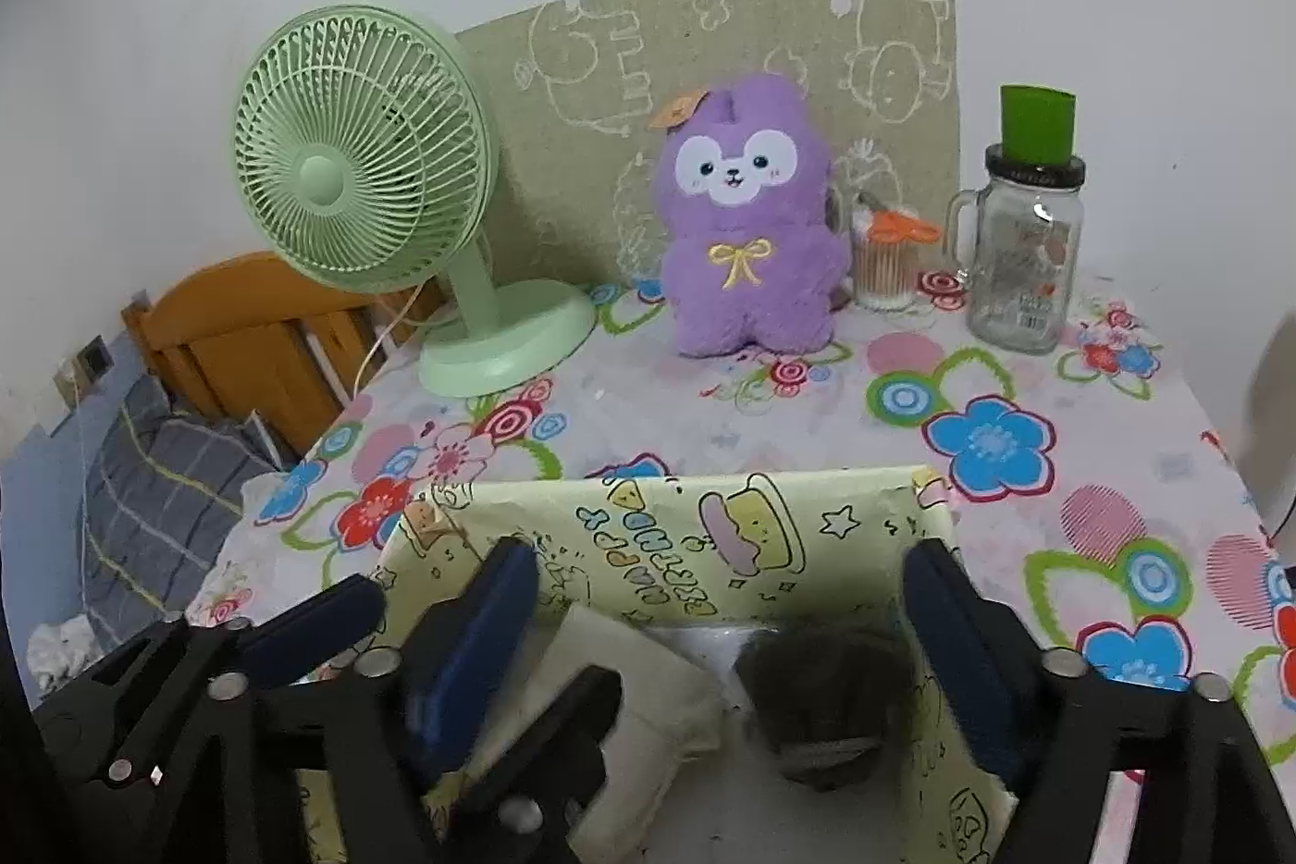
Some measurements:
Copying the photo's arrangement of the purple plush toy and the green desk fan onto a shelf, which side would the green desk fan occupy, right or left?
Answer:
Left.
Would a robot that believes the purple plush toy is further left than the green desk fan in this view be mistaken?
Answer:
Yes.
